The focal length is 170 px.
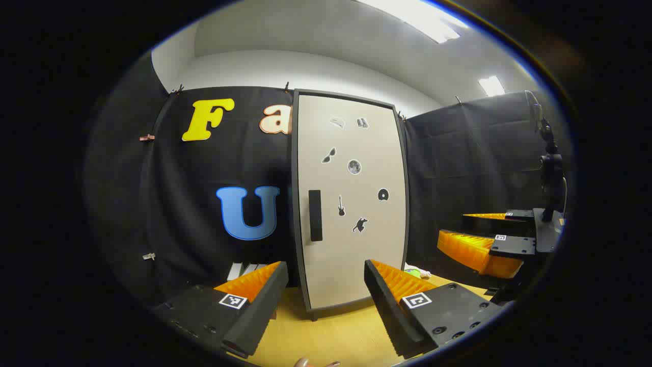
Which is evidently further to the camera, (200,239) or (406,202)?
(200,239)

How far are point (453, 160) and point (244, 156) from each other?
53.55 inches

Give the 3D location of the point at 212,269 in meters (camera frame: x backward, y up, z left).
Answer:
(-0.650, -0.543, 0.643)

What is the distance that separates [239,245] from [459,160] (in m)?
1.522

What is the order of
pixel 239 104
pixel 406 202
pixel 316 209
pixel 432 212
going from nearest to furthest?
pixel 316 209, pixel 406 202, pixel 239 104, pixel 432 212

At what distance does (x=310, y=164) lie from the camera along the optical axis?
0.464 m

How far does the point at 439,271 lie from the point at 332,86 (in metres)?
1.863

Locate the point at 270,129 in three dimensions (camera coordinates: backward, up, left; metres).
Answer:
(-0.878, 0.381, 0.322)

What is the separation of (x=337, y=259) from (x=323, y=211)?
186 millimetres

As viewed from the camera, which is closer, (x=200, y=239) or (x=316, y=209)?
(x=316, y=209)

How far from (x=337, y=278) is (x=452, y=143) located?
3.969ft

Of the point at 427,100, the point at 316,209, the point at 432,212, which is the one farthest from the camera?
the point at 427,100

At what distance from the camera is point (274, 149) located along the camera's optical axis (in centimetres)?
88.0

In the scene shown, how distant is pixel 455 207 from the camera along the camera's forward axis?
0.853 meters

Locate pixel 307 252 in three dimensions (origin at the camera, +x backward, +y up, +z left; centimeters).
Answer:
(-44.3, -22.3, 4.9)

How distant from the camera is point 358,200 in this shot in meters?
0.494

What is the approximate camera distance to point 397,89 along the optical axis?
4.403 ft

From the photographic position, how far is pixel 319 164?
471mm

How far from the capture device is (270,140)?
874 mm

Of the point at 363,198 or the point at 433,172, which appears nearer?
the point at 363,198

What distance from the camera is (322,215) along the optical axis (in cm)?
46.2

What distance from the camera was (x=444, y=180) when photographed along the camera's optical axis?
3.098ft

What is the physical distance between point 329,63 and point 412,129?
1.034 meters
